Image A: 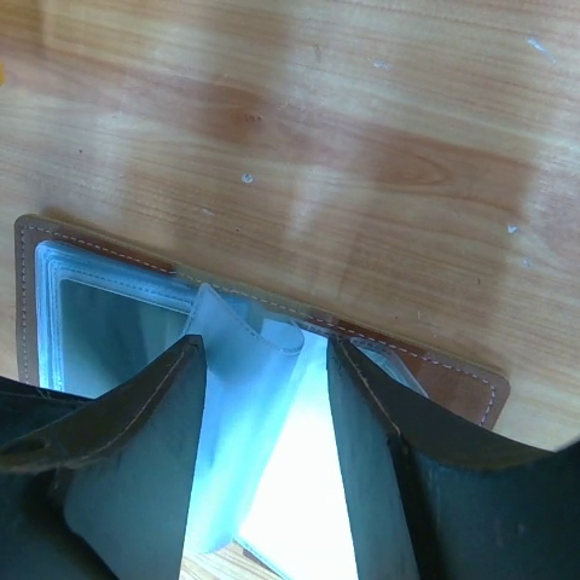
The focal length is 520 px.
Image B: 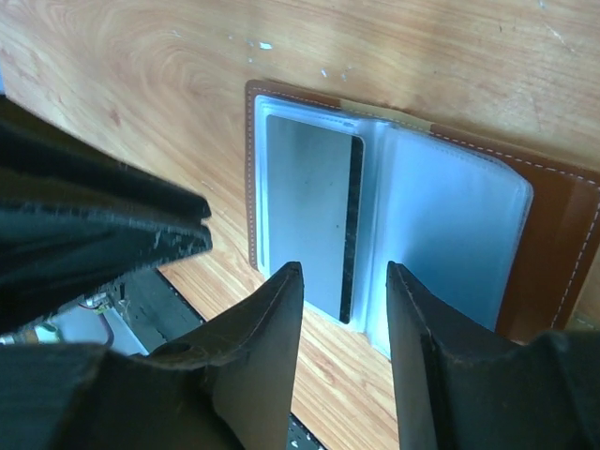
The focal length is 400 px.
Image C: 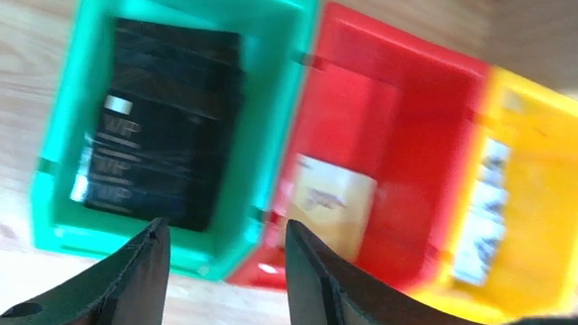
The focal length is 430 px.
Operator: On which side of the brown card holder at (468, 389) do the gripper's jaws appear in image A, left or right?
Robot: Left
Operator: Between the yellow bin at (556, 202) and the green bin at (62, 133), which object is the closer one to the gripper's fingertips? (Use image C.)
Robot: The green bin
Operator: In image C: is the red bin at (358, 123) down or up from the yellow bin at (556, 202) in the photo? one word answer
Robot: Up
